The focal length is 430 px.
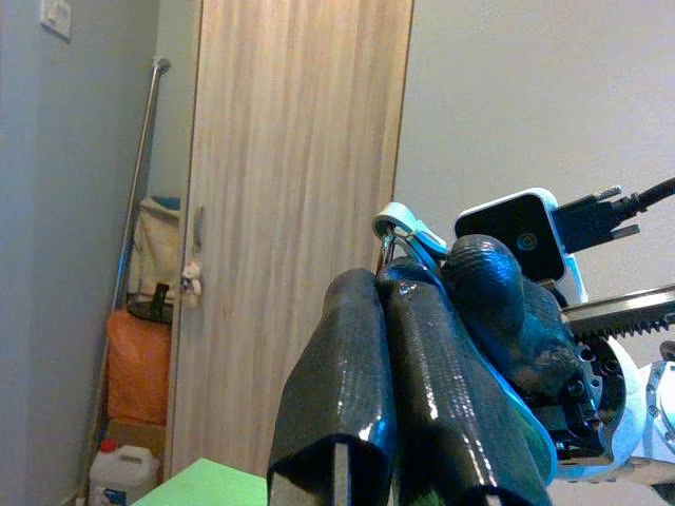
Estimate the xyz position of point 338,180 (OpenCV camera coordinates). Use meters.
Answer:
(-0.007, -0.168, 0.976)

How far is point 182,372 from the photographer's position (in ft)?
3.272

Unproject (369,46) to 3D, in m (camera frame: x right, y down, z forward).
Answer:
(0.063, -0.463, 0.953)

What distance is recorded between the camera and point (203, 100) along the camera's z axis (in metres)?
1.071

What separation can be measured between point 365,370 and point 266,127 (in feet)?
3.380

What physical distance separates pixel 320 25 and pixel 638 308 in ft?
3.339

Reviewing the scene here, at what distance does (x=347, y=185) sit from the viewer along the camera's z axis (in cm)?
97.0

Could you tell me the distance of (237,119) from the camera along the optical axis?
104.5 centimetres

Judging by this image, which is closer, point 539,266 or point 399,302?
point 399,302

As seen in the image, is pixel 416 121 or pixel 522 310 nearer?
pixel 522 310

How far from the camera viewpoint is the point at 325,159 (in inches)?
38.74

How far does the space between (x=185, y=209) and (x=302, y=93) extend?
408 millimetres

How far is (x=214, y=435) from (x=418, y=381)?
40.30 inches

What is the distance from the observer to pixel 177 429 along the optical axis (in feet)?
3.185

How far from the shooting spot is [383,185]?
943mm

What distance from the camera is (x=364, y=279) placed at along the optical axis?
9.5 cm

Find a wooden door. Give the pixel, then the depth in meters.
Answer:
(285, 211), 1.012 meters

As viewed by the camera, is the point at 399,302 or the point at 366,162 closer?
the point at 399,302
